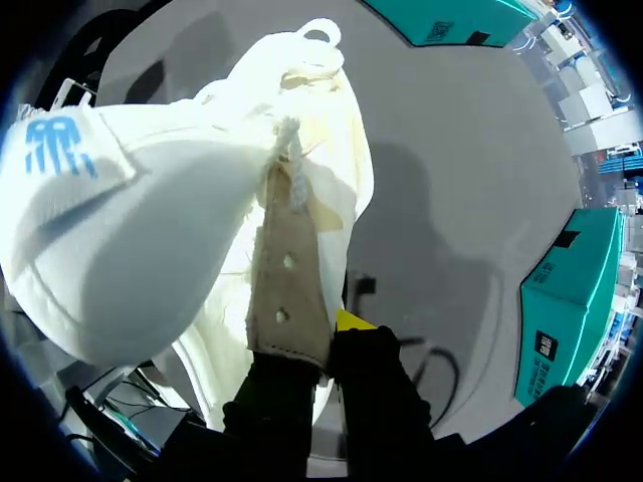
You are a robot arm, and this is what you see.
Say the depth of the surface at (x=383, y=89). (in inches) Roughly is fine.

About 8 inches.

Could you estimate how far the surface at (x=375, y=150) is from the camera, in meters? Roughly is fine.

About 0.21 meters.

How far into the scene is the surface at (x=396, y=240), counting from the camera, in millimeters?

About 218 millimeters.

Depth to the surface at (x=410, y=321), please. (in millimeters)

About 222 millimeters.

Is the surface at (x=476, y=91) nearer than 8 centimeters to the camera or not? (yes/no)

No.

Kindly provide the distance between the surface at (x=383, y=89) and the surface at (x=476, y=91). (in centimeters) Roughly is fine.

About 16 centimeters.

